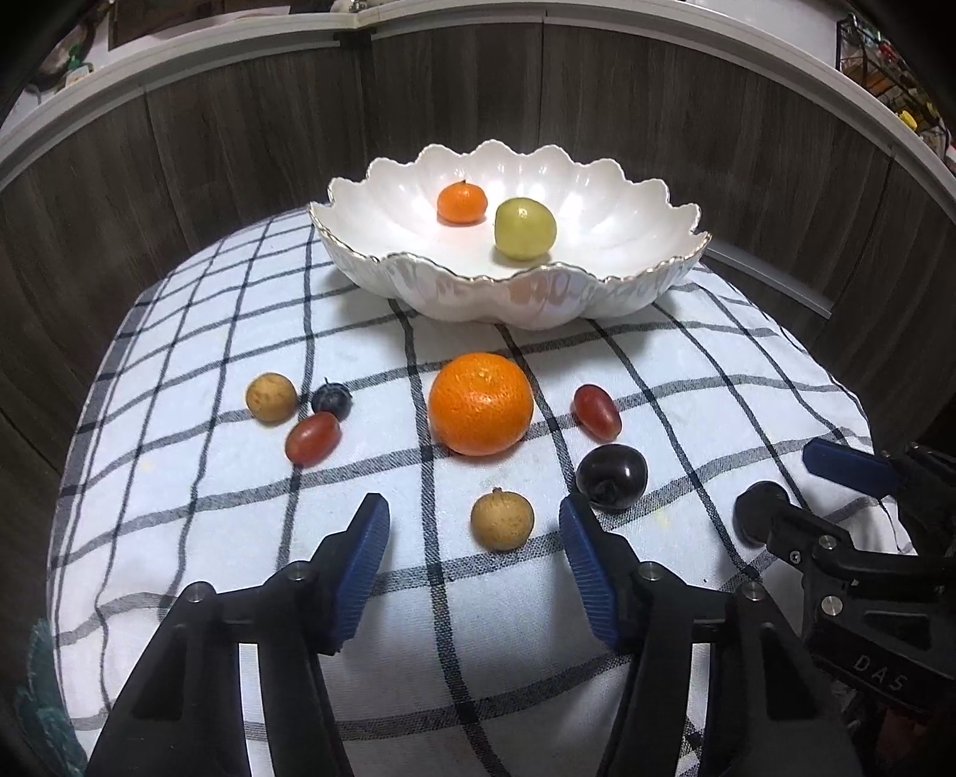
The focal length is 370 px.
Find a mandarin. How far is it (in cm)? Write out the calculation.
Location: (479, 397)
Edge pixels: (428, 404), (533, 404)
Size in the image = 533 - 428 = 105 px
Real size ≈ 4.2 cm
Distance = focal length · real size / size in the image = 370 · 4.2 / 105 = 14.8 cm
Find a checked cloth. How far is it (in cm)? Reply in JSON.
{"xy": [476, 667], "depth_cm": 10.2}
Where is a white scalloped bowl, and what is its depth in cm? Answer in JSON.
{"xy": [625, 244], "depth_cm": 26.6}
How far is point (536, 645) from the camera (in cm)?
10.6
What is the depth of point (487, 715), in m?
0.090
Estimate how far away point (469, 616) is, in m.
0.114
